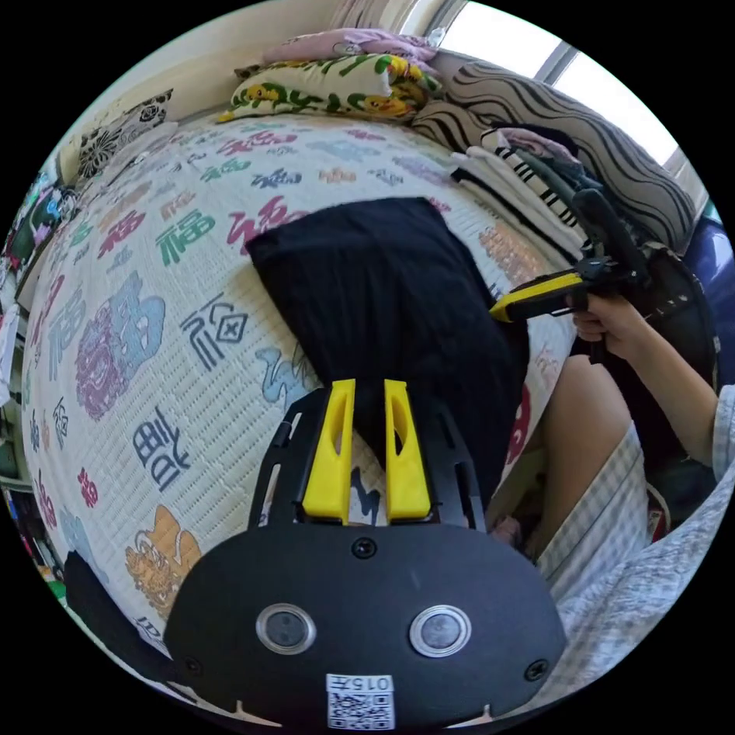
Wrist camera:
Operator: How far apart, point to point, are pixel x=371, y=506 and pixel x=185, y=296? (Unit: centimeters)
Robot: 30.8cm.
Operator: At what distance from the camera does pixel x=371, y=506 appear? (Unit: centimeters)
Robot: 17.7cm.
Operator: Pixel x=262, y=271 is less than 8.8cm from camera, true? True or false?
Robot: False.
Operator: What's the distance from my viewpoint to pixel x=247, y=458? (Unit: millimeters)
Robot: 166mm.
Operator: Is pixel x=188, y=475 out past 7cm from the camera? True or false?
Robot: True.
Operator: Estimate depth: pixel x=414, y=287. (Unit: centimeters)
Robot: 20.3cm.
